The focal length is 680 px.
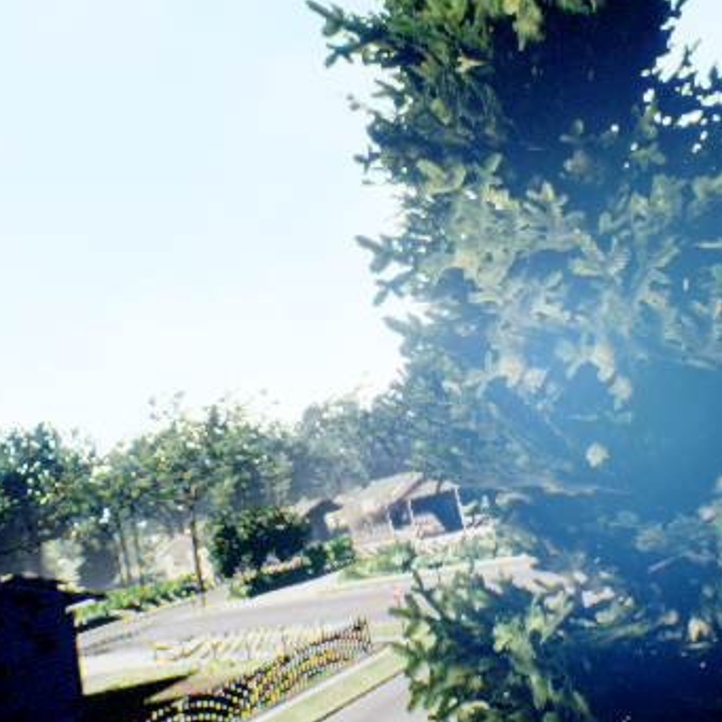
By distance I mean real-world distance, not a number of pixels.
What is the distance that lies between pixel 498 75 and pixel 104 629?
66646 mm

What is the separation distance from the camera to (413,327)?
311 inches

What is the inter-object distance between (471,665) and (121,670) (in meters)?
36.5

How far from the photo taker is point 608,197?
7405mm

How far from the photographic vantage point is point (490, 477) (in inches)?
304

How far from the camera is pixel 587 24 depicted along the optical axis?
7.39 m

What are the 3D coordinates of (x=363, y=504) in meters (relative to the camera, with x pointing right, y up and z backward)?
(0.75, -13.27, -64.30)

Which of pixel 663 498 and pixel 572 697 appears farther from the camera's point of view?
pixel 663 498

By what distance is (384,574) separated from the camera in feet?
155

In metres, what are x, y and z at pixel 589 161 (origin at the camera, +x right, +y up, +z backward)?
(2.62, 2.26, -7.29)

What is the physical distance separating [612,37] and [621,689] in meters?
7.34

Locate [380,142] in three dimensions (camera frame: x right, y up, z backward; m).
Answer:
(0.30, 2.75, -8.47)

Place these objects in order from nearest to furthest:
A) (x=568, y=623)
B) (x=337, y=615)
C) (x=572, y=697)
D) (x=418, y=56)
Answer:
(x=572, y=697) → (x=568, y=623) → (x=418, y=56) → (x=337, y=615)

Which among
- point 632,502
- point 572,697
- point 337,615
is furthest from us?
point 337,615

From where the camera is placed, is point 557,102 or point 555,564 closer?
point 557,102

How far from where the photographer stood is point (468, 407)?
802 cm

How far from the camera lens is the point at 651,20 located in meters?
7.42

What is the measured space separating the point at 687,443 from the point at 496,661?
3188 millimetres

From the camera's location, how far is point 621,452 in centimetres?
702

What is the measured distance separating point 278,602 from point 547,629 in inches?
1770

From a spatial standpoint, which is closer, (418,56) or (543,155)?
(543,155)

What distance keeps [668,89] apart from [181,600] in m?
73.8

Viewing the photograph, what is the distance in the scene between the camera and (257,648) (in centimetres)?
3072
